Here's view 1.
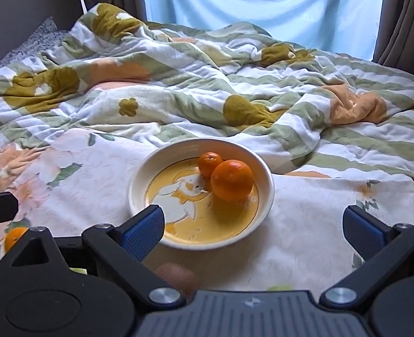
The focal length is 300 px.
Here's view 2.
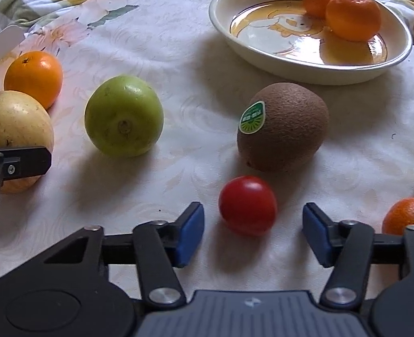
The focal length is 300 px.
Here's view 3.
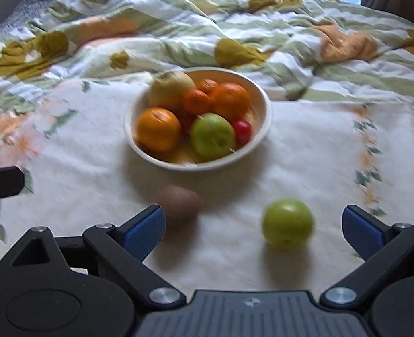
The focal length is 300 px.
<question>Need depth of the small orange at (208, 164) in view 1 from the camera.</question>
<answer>roughly 16.7 inches</answer>
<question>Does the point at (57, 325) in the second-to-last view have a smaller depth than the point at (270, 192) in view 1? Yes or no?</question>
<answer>yes</answer>
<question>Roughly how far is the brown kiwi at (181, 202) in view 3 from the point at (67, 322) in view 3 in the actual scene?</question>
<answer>roughly 9.9 inches</answer>
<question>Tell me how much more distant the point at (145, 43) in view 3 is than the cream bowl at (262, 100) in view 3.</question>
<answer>roughly 17.6 inches</answer>
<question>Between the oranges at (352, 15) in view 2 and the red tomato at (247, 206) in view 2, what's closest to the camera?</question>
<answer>the red tomato</answer>
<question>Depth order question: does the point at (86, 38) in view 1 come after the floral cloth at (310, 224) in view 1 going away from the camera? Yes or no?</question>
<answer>yes</answer>
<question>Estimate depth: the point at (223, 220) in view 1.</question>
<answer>roughly 15.3 inches</answer>
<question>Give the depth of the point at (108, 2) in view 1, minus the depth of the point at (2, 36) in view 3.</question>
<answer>18.2 inches</answer>
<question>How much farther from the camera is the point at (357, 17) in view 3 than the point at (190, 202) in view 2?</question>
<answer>30.6 inches</answer>
